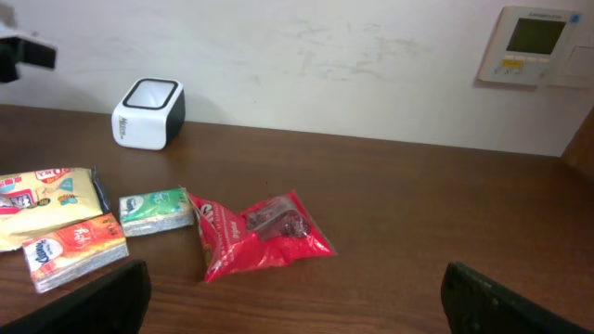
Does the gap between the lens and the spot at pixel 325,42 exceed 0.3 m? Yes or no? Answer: Yes
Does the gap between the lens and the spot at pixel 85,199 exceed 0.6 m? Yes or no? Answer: No
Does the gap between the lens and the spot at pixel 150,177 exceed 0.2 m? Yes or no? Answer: Yes
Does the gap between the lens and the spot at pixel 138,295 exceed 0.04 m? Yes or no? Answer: Yes
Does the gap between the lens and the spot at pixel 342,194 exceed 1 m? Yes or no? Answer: No
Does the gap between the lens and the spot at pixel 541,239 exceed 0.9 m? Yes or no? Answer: No
